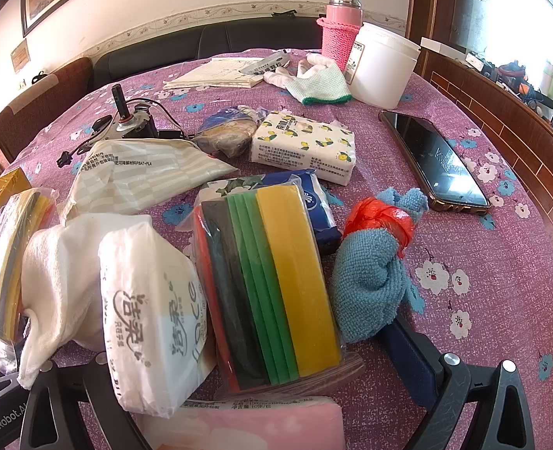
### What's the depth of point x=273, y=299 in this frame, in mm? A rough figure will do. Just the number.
85

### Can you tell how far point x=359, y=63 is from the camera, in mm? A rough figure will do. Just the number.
231

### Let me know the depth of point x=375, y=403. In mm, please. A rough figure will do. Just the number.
79

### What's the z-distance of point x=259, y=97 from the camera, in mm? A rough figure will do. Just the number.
280

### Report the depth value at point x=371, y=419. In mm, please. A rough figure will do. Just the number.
73

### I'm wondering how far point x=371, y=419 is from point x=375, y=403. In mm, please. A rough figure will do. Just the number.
9

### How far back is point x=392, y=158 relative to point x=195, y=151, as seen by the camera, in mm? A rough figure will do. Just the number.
52

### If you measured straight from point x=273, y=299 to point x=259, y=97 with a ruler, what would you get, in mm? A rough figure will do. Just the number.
275

